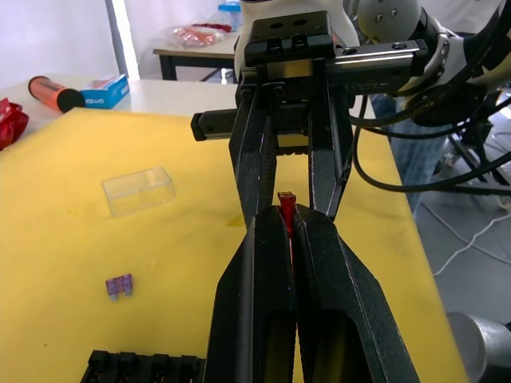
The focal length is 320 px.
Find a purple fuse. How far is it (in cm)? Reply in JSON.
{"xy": [118, 286], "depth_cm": 23.4}
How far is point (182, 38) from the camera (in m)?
1.25
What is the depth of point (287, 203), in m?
0.09
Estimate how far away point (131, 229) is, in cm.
29.0
